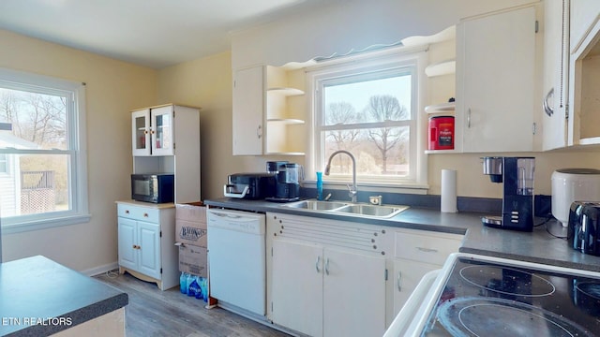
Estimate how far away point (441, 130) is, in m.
2.008
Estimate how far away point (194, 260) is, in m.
2.836
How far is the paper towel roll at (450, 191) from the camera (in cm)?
202.7
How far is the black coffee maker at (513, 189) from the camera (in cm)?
154.0
